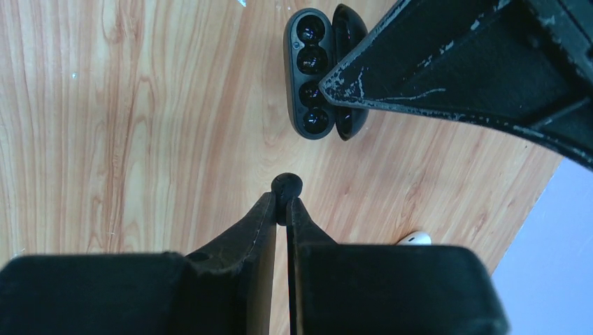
I'd like to know how much farther the surface at (540, 85) is than the surface at (105, 301) from where the camera is. Use centimeters. about 6.6 cm
which one is more distant the surface at (527, 30) or the surface at (199, 56) the surface at (199, 56)
Which is farther away in this picture, the surface at (143, 157) or the surface at (336, 185)? the surface at (336, 185)
How far does the surface at (448, 137) lie from the point of view of this shot, in centimeters? about 33.3 cm
Based on this photo, what's the distance between the surface at (336, 185) and the surface at (448, 137), in centimeters? about 15.0 cm
